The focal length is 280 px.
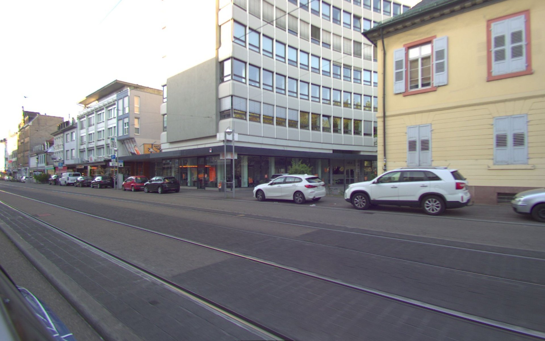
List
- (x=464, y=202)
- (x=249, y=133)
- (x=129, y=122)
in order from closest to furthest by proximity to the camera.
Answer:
(x=464, y=202) < (x=249, y=133) < (x=129, y=122)

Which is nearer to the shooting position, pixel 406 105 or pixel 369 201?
pixel 369 201

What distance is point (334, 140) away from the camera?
33.5m

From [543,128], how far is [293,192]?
415 inches

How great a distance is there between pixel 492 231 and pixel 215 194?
17.7 metres

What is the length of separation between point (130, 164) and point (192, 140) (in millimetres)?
18638

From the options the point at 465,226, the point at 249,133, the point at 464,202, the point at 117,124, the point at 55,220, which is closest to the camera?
the point at 465,226

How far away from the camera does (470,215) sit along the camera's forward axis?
9.90 metres

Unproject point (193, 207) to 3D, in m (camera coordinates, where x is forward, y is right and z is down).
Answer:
(13.57, -3.59, 1.75)

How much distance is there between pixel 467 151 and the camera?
42.2ft

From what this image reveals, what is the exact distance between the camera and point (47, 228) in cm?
768

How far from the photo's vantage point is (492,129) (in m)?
12.3

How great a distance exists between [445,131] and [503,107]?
2301mm

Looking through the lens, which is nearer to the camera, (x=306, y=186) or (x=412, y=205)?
(x=412, y=205)

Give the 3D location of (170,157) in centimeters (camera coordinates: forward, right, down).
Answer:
(2901, -1000, -115)

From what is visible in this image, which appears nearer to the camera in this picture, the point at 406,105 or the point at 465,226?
the point at 465,226

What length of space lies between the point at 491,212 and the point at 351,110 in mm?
26302

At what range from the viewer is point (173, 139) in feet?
98.1

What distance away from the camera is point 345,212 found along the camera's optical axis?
11444 millimetres

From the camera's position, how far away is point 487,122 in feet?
40.8

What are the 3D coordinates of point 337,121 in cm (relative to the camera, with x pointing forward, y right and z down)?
(3745, 916, -616)

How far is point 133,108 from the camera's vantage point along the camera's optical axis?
124 feet

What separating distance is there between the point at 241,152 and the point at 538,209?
17799 mm
